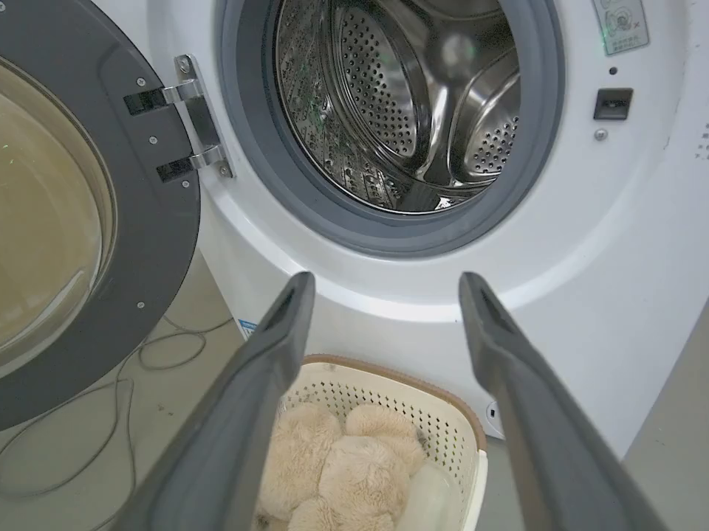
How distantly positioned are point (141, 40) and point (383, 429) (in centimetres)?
54.9

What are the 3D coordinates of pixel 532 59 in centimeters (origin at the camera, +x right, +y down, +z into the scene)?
(12.7, -14.8, 24.8)

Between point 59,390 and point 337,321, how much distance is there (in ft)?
1.069

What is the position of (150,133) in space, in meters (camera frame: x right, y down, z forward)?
(-0.214, -0.139, 0.390)

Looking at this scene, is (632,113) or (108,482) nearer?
(632,113)

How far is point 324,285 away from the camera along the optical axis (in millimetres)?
499

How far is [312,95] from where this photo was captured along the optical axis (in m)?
0.679

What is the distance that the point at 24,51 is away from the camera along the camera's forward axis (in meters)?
0.303

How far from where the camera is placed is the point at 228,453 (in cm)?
6.4

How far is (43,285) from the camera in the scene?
36.0 centimetres

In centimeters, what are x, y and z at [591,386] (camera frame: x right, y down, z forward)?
(25.5, 13.0, 37.2)

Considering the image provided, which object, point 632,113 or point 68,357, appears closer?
point 632,113

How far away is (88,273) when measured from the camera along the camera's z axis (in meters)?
0.384

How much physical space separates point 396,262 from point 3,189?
371mm

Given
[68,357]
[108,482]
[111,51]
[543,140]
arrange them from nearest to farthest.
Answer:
1. [543,140]
2. [111,51]
3. [68,357]
4. [108,482]

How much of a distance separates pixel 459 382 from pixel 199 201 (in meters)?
0.397

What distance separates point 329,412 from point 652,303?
1.327ft

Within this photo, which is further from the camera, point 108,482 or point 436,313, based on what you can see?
point 108,482

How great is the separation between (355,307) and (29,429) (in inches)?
28.60

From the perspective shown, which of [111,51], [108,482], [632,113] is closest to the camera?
[632,113]

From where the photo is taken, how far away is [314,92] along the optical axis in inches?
26.99

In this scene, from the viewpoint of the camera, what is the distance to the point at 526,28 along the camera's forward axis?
0.786 feet

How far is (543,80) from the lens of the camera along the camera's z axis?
25.2cm
